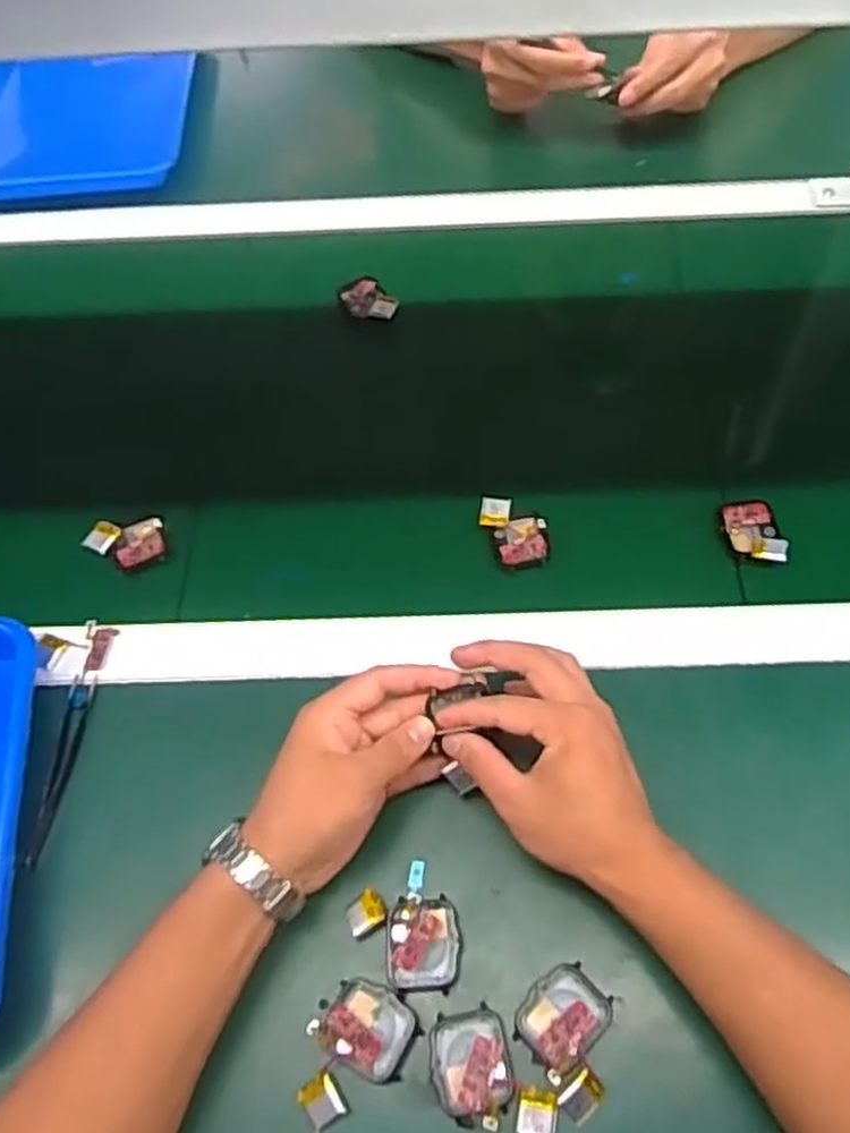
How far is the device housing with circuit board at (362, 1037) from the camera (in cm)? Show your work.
Edge pixels: (320, 1001), (410, 1049)
True size ≈ 5.2 cm
Apparent size = √((410 − 320)² + (1049 − 1001)²) = 102 px
Focal length ≈ 850 px
Depth = focal length × true size ÷ apparent size = 850 × 5.2 ÷ 102 = 43.3 cm
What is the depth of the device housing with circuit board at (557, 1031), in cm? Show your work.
Edge pixels: (600, 990), (533, 1059)
True size ≈ 4.9 cm
Apparent size = √((600 − 533)² + (1059 − 990)²) = 96 px
Depth = focal length × true size ÷ apparent size = 850 × 4.9 ÷ 96 = 43.4 cm
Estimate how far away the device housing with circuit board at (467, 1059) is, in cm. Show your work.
Edge pixels: (466, 1010), (490, 1130)
True size ≈ 6.1 cm
Apparent size = √((490 − 466)² + (1130 − 1010)²) = 122 px
Depth = focal length × true size ÷ apparent size = 850 × 6.1 ÷ 122 = 42.5 cm
